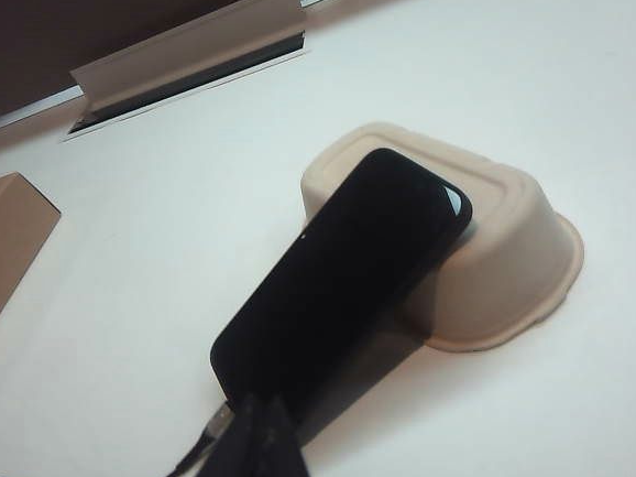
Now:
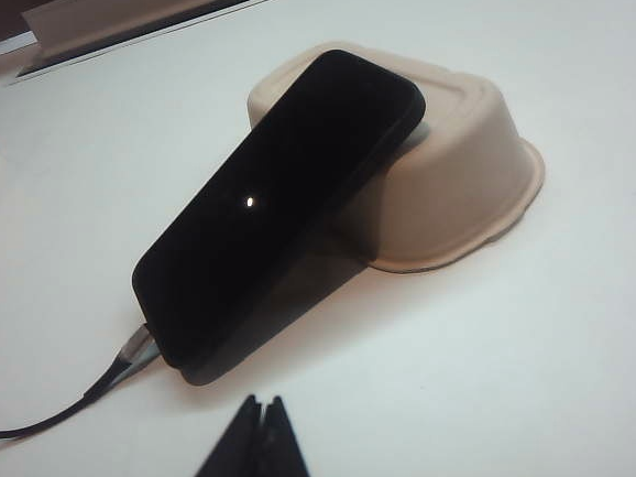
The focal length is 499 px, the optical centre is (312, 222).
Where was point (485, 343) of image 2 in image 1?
[538, 427]
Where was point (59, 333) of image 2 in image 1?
[145, 403]
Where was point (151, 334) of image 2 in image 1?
[232, 410]
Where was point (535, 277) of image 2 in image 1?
[581, 360]
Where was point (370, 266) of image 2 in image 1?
[425, 344]
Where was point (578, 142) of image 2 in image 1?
[614, 220]
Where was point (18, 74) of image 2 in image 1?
[71, 129]
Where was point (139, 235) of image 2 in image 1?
[207, 304]
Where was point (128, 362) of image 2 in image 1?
[213, 437]
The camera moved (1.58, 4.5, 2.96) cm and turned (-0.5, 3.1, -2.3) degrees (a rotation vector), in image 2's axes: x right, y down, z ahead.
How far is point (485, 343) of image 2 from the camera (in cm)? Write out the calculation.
Same point in image 1: (538, 427)
Lens distortion: small
Corrected for the turn = (538, 427) rotated by (0.5, -3.1, 2.3) degrees = (497, 426)
Shift in y = 426 - 343 = 83 px
Pixels from centre = 426 - 222 = 204 px
Depth = (focal length * move down - pixels from centre * move ahead) / shift = (499 * 4.5 - 204 * 2.96) / 83 = (2245.5 - 603.84) / 83 = 1641.66 / 83 = 19.8 cm
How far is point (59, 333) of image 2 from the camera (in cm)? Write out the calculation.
Same point in image 1: (145, 403)
Lens distortion: small
Corrected for the turn = (145, 403) rotated by (0.5, -3.1, 2.3) degrees = (108, 394)
Shift in y = 394 - 333 = 61 px
Pixels from centre = 394 - 222 = 172 px
Depth = (focal length * move down - pixels from centre * move ahead) / shift = (499 * 4.5 - 172 * 2.96) / 61 = (2245.5 - 509.12) / 61 = 1736.38 / 61 = 28.5 cm
